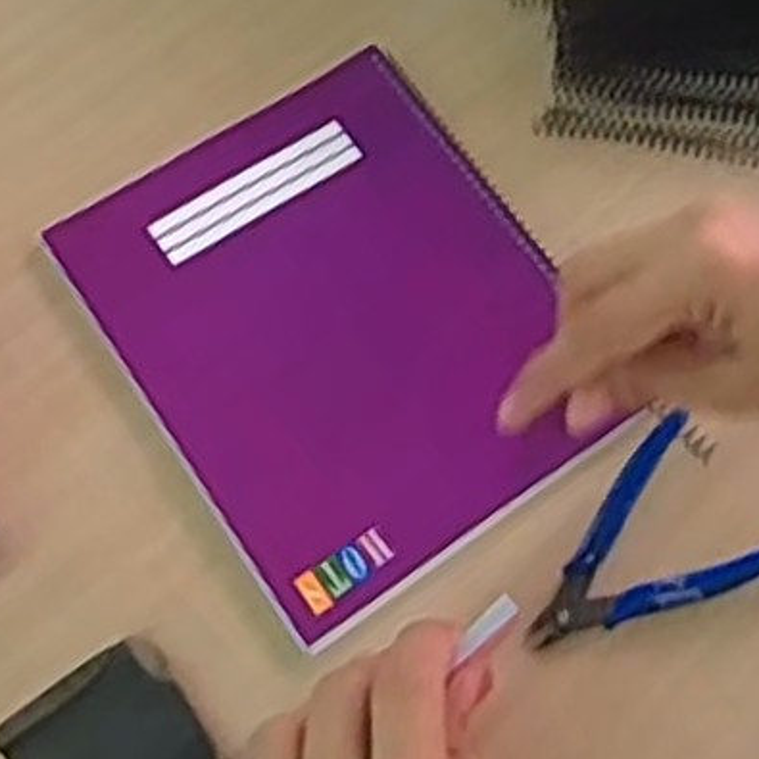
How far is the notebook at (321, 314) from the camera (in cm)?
66.9
